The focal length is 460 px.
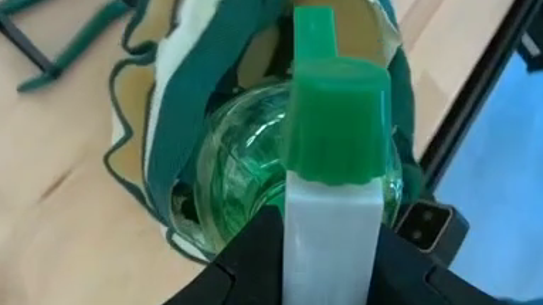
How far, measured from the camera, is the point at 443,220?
14.42 inches

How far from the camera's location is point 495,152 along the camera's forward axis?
1.607 m

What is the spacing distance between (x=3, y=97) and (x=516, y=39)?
1.524ft

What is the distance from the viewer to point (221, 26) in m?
0.203

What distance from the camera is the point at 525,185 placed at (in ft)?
5.541

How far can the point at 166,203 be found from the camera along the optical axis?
0.644ft

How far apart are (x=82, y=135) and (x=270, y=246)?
249 mm

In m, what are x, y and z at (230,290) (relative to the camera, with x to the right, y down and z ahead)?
(-0.006, 0.020, 0.065)

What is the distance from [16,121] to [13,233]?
0.228ft

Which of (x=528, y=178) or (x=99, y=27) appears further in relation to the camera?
(x=528, y=178)

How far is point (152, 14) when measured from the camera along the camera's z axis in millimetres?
237

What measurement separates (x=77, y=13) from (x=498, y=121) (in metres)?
1.606

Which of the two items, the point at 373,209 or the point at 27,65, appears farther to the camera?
the point at 27,65

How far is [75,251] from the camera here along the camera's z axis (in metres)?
0.297

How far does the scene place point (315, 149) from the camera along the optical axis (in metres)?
0.072

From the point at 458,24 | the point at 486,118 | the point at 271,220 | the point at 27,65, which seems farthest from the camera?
the point at 486,118

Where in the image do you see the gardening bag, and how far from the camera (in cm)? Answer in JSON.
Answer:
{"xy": [231, 56], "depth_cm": 20.5}

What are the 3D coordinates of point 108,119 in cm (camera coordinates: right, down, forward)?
(-10.8, -2.2, 30.3)
